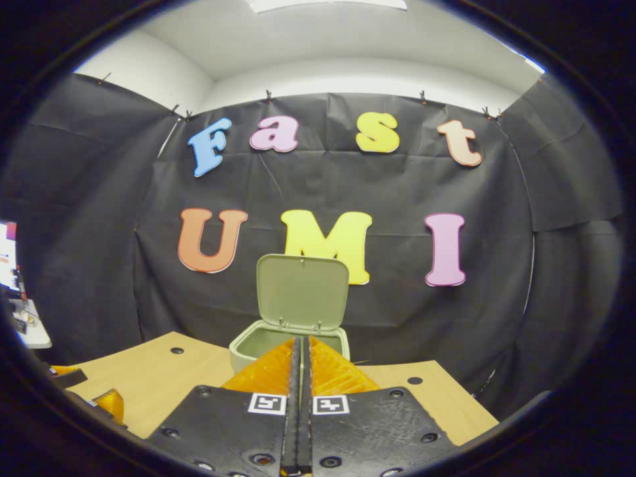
> For this photo, is the spot at (330, 299) or the spot at (358, 256) closer to the camera?
spot at (330, 299)
> Give me the depth of the spot at (238, 273). Answer in cm. Just the number.
78.7
> What's the camera's distance to the spot at (324, 135)? Answer in cm. Just the number.
86.1
